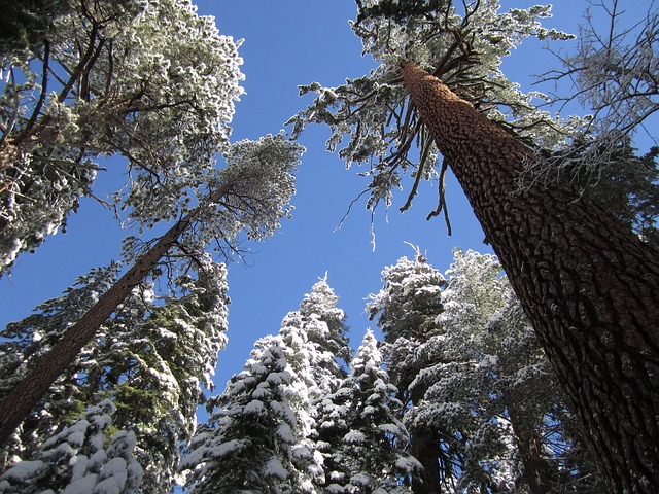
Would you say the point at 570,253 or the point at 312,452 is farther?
the point at 312,452

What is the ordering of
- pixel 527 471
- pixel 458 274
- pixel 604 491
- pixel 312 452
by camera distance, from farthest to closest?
pixel 458 274
pixel 312 452
pixel 527 471
pixel 604 491

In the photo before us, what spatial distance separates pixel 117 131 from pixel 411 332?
42.6ft

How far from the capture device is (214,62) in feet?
35.7

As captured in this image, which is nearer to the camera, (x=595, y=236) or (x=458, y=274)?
(x=595, y=236)

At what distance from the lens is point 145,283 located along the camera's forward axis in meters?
11.1

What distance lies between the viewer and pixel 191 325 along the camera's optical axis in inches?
514

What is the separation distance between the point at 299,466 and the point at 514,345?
656 cm

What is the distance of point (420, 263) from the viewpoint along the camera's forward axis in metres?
19.5

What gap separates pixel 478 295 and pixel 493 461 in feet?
15.8

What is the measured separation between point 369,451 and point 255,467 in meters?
3.23

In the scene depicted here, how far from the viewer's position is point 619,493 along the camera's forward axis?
1765 mm

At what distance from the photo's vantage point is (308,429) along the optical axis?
436 inches

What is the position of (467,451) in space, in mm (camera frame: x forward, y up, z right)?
(9805, -5211, 3531)

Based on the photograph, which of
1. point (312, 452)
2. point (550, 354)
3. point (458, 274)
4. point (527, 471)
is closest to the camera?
point (550, 354)

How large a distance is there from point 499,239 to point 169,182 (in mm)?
10344

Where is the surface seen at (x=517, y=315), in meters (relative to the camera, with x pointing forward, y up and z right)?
(10.10, -1.80, 4.94)

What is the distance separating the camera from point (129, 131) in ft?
27.3

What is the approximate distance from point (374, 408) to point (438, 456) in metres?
4.62

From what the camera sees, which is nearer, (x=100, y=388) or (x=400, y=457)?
(x=400, y=457)

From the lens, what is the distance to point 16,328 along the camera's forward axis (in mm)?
13773

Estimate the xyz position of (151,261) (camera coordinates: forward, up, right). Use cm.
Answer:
(1049, -41, -485)

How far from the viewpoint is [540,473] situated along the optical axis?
31.5ft
